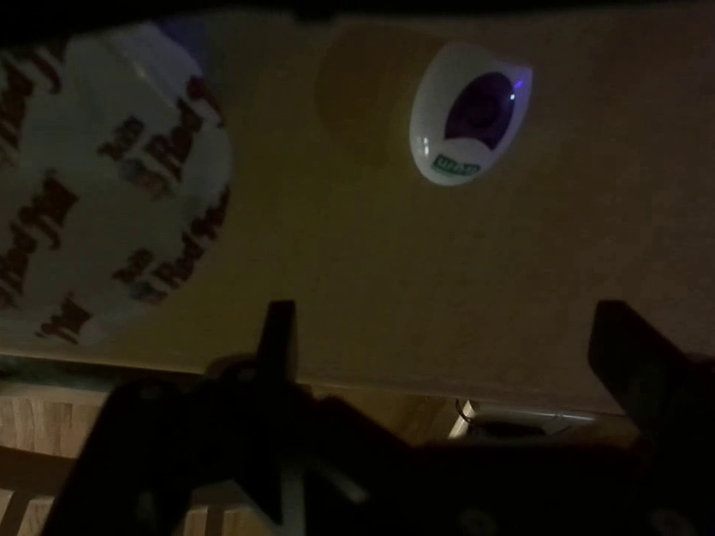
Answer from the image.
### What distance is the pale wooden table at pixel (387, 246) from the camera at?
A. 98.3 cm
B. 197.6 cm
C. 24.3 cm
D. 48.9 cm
C

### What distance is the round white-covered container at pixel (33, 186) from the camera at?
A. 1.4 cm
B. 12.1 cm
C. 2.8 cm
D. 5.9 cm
B

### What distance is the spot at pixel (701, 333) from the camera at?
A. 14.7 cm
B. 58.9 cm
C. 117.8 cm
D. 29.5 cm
D

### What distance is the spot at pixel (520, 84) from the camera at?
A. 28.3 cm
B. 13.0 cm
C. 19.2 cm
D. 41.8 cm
C

